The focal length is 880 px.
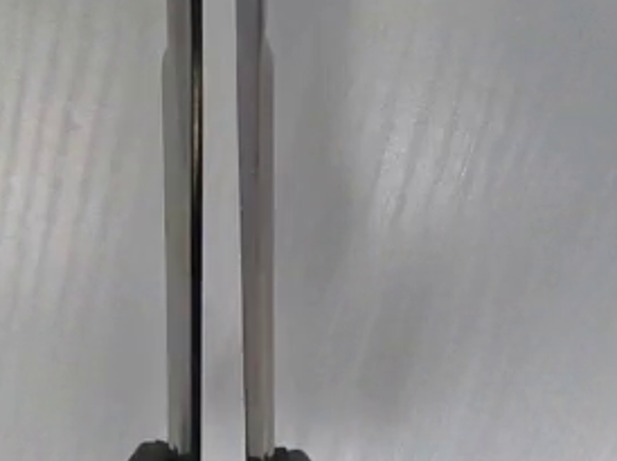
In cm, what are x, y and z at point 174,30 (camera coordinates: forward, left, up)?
(15.6, 2.3, 3.4)

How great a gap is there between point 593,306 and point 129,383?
0.089 meters

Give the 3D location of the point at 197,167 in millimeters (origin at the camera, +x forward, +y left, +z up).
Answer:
(162, 20, 11)

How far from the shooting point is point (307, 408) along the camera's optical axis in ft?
0.557

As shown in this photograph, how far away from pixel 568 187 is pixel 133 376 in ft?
0.288

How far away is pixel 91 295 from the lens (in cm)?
16.4

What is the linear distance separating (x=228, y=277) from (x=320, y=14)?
4.9 centimetres

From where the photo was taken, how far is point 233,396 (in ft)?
0.554

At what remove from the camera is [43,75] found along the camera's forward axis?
15.7 centimetres

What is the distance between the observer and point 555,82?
6.30 inches

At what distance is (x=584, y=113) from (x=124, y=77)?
0.264 ft

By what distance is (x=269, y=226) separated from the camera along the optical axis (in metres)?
0.163

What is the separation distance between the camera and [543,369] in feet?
0.557

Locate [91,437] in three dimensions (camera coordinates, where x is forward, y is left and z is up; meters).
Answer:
(0.170, 0.044, -0.041)

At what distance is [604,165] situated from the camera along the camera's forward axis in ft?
0.534

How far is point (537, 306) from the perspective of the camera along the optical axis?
0.549 feet

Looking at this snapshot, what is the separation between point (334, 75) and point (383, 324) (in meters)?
0.046

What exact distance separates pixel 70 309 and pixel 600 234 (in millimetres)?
99
